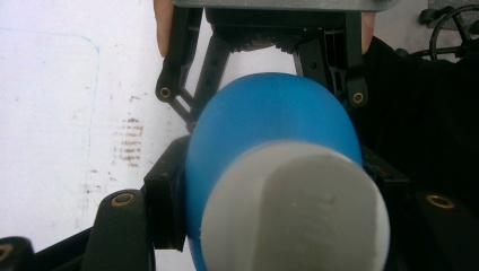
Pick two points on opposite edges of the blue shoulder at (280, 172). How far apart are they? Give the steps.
Physical size ≈ 5.3 cm
Edge pixels: (185, 172), (365, 172)
Size in pixels = 365 − 185 = 180 px
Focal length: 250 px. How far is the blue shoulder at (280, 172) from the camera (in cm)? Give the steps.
Distance from the camera = focal length × physical size ÷ size in pixels = 250 × 5.3 ÷ 180 = 7.4 cm
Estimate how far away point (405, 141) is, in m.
0.40
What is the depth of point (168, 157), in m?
0.09
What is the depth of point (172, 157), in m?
0.09
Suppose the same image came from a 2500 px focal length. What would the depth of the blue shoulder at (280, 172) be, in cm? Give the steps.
Distance from the camera = focal length × physical size ÷ size in pixels = 2500 × 5.3 ÷ 180 = 73.6 cm
